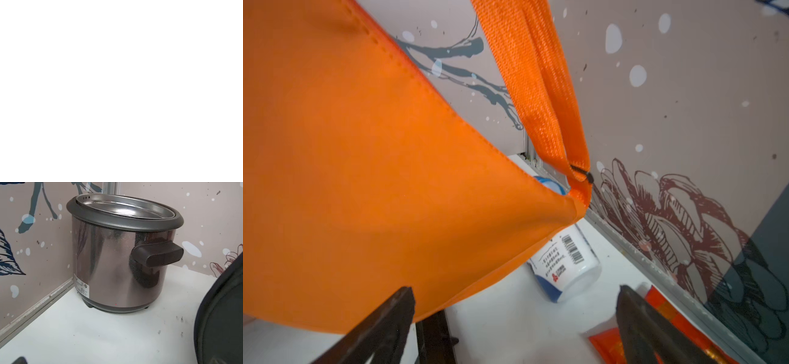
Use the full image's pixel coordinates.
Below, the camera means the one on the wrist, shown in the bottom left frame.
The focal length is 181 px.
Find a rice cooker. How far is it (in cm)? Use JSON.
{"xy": [112, 261], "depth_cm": 27.2}
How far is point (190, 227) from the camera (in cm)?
52.8
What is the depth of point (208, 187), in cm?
47.7
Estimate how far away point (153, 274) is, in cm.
30.0
